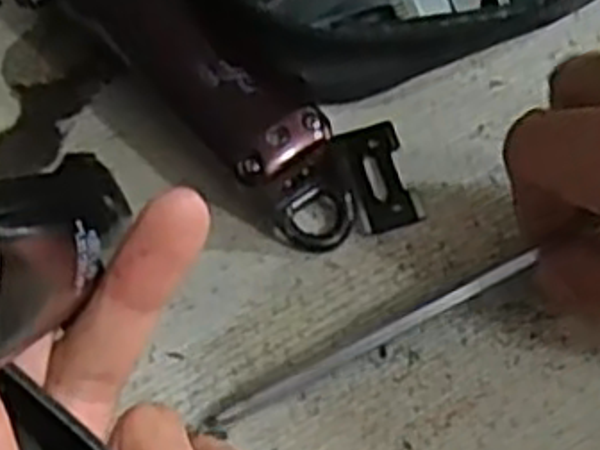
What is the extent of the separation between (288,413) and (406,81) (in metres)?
0.125

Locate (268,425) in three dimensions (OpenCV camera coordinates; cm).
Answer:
(-0.9, 5.9, 32.8)

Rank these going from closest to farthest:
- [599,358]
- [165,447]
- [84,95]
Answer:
[165,447] → [599,358] → [84,95]

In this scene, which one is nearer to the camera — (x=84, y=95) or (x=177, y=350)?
(x=177, y=350)

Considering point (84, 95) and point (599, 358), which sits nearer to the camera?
point (599, 358)

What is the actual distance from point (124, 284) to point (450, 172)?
14.0 centimetres

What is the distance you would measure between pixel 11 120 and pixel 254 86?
0.103 meters

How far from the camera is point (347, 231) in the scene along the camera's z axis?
0.357 m

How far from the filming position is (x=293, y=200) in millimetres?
359

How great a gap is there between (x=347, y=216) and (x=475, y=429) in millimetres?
82

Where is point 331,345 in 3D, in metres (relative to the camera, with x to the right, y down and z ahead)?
(0.010, 0.037, 0.339)

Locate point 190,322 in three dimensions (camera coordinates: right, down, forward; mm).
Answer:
(-34, 30, 350)

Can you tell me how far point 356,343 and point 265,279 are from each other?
0.037 m

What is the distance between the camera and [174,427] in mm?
280

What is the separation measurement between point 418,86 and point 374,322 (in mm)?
92

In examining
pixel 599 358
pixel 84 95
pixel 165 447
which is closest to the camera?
pixel 165 447

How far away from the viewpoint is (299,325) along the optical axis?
34.4 cm

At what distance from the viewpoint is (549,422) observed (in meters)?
0.317

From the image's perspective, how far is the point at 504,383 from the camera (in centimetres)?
32.5

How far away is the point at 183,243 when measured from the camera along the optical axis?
10.30 inches

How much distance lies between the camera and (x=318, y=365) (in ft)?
1.103

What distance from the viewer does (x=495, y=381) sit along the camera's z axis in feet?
1.067
